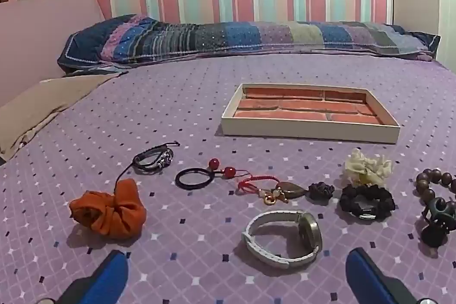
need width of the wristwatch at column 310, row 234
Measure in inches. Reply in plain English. Roughly 3.0 in.
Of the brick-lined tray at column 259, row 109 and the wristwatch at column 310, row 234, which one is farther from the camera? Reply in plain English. Looks like the brick-lined tray.
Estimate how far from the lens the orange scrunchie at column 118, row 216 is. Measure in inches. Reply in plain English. About 10.6 in.
